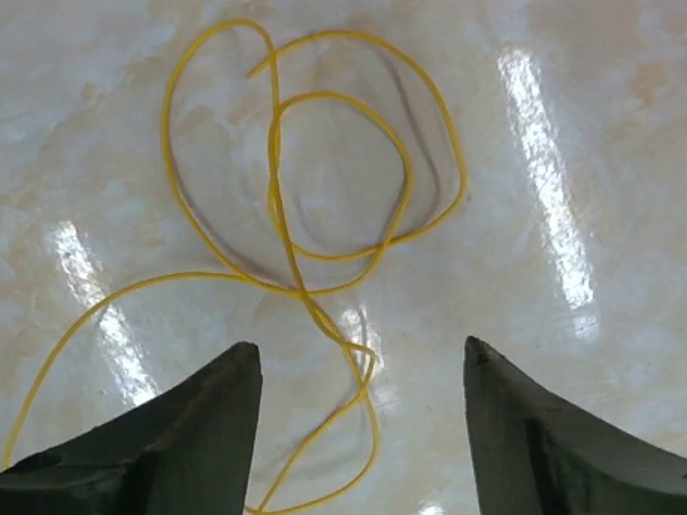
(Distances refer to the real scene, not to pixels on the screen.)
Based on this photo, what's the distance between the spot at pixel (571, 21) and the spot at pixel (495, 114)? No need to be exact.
4 cm.
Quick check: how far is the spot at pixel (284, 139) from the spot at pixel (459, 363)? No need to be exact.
11 cm.
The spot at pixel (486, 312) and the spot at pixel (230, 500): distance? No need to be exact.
14 cm.
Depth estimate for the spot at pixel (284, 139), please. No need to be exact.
20 cm.
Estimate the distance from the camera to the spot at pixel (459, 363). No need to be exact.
23 cm.
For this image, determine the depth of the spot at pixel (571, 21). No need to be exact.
20 cm.
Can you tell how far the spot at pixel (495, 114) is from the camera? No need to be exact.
21 cm.
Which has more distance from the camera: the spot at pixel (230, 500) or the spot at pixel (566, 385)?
The spot at pixel (566, 385).
